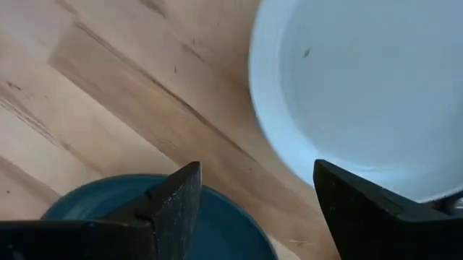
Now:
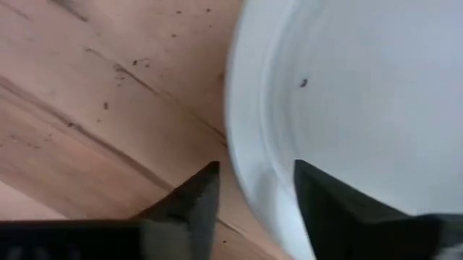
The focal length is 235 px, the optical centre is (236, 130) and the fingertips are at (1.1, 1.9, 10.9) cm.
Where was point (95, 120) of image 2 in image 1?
[168, 79]
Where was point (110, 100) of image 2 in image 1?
[178, 65]
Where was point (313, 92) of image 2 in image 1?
[315, 60]
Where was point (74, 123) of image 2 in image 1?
[155, 81]
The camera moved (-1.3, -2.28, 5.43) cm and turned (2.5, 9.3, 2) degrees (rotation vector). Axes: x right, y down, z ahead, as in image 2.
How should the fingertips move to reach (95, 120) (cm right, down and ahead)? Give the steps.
Match in image 1: (168, 79)
Lens distortion: small
Corrected for the turn = (168, 79) rotated by (-2.5, -9.3, -2) degrees = (123, 90)
Shift in y = 90 - 120 = -30 px
Pixels from centre = 90 - 130 = -40 px
Depth = (focal length * move down - pixels from centre * move ahead) / shift = (235 * (-2.28) - (-40) * 5.43) / (-30) = (-535.8 - (-217.2)) / (-30) = -318.6 / (-30) = 10.6 cm
Right of the camera = (x - centre x) * depth / focal length = (95 - 236) * 10.6 / 235 = -6.4 cm
Down from the camera = (y - centre y) * depth / focal length = (120 - 130) * 10.6 / 235 = -0.5 cm
Offset = (right, down, depth) - fingertips = (-6.4, -0.5, 10.6) - (1.1, 1.9, 10.9) = (-7.5, -2.4, -0.3) cm
Between the fingers? no
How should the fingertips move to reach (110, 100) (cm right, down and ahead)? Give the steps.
Match in image 1: (178, 65)
Lens distortion: small
Corrected for the turn = (178, 65) rotated by (-2.5, -9.3, -2) degrees = (134, 75)
Shift in y = 75 - 100 = -25 px
Pixels from centre = 75 - 130 = -55 px
Depth = (focal length * move down - pixels from centre * move ahead) / shift = (235 * (-2.28) - (-55) * 5.43) / (-25) = (-535.8 - (-298.65)) / (-25) = -237.15 / (-25) = 9.5 cm
Right of the camera = (x - centre x) * depth / focal length = (110 - 236) * 9.5 / 235 = -5.1 cm
Down from the camera = (y - centre y) * depth / focal length = (100 - 130) * 9.5 / 235 = -1.2 cm
Offset = (right, down, depth) - fingertips = (-5.1, -1.2, 9.5) - (1.1, 1.9, 10.9) = (-6.2, -3.1, -1.4) cm
Between the fingers? no
